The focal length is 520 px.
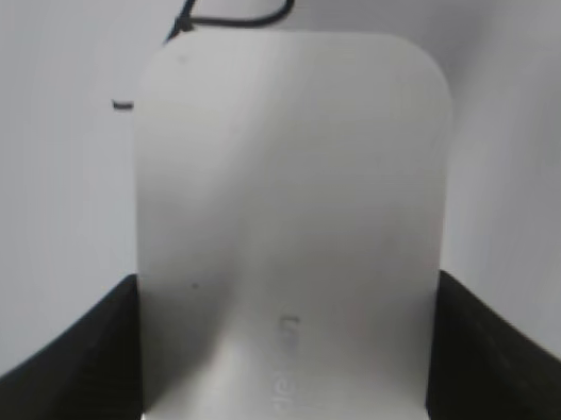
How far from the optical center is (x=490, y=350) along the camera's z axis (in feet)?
0.280

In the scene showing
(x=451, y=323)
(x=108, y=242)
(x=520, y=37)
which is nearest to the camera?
(x=451, y=323)

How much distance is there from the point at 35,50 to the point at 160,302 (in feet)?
0.518

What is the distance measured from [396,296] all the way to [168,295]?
46 millimetres

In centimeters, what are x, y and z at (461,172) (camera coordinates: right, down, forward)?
(7.5, -1.6, 21.6)

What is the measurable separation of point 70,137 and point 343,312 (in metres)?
0.163

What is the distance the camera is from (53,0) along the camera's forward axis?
8.31 inches

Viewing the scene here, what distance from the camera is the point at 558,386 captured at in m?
0.075

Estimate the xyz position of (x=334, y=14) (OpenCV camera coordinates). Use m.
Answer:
(0.022, -0.078, 0.206)

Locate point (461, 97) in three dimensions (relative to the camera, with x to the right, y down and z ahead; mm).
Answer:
(73, -46, 210)

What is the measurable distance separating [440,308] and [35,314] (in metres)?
0.200

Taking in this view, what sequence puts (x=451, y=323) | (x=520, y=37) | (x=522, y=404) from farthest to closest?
(x=520, y=37) > (x=451, y=323) > (x=522, y=404)

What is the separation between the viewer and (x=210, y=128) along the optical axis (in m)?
0.100

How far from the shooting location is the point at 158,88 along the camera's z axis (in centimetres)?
10.0

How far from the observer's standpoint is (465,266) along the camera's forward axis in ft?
0.737

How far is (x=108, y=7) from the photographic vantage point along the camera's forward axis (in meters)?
0.211

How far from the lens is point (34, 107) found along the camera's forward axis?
0.726ft

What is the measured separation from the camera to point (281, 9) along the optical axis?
20.7 cm

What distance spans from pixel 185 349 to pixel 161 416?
0.64 inches

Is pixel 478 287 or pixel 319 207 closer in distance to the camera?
pixel 319 207

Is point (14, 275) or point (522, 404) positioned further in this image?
point (14, 275)

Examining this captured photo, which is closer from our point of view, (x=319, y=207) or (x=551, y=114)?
(x=319, y=207)
